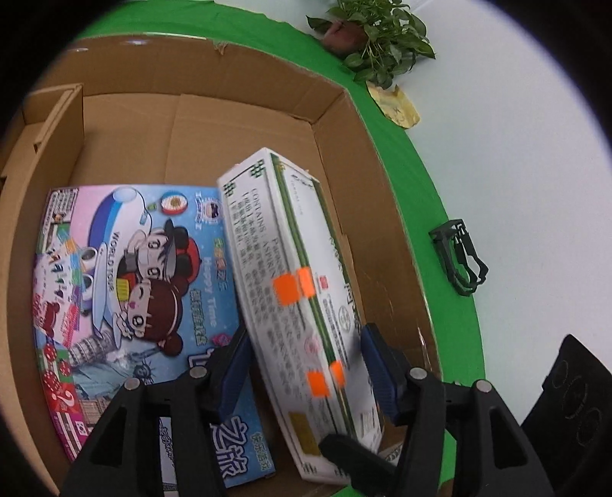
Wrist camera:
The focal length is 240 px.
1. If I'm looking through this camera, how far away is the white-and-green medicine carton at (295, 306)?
9.3 centimetres
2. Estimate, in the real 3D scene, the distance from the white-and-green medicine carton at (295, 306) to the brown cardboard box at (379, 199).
13.2 centimetres
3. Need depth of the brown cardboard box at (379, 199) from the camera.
18.4 centimetres
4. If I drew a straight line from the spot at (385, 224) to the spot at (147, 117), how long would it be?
22.4 centimetres
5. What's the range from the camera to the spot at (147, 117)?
13.6 centimetres
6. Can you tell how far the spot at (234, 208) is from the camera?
11.0 centimetres
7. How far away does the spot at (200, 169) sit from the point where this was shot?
15.6 centimetres
